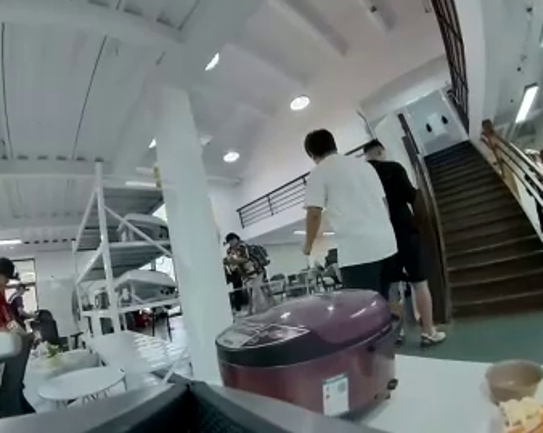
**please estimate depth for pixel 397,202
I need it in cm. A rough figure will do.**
approx. 199cm

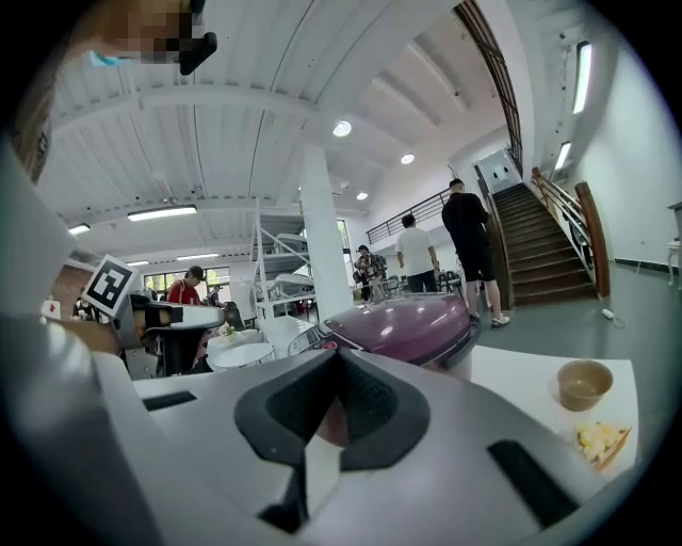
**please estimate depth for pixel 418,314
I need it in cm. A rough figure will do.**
approx. 23cm

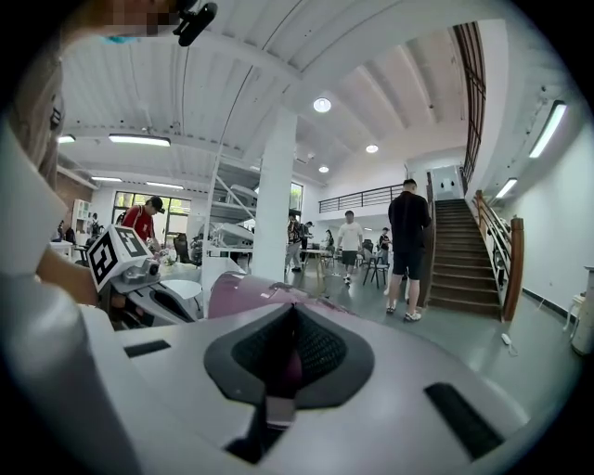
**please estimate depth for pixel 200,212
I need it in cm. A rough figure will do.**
approx. 500cm

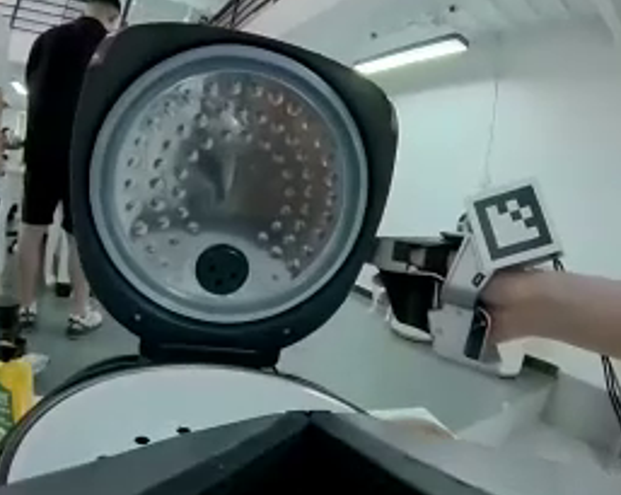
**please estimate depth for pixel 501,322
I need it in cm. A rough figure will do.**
approx. 29cm

